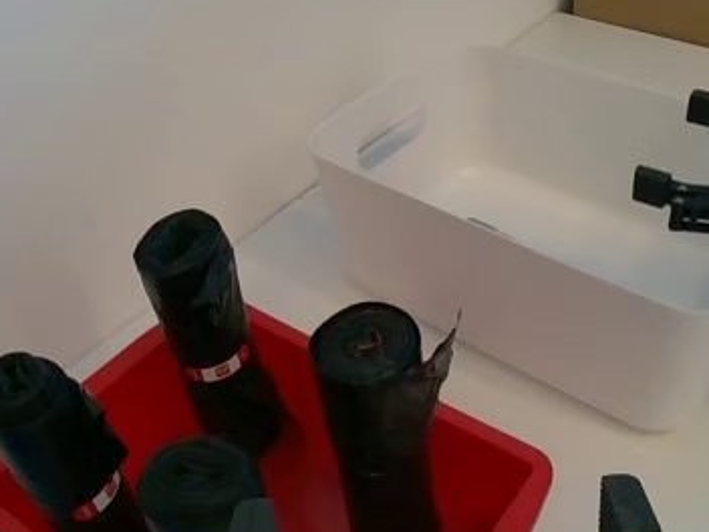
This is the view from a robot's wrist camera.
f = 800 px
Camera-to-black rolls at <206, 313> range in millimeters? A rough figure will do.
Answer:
381mm
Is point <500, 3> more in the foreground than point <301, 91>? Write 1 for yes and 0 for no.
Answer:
0
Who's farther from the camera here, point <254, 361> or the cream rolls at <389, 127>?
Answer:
I'd need a view that shows the cream rolls, and this one doesn't.
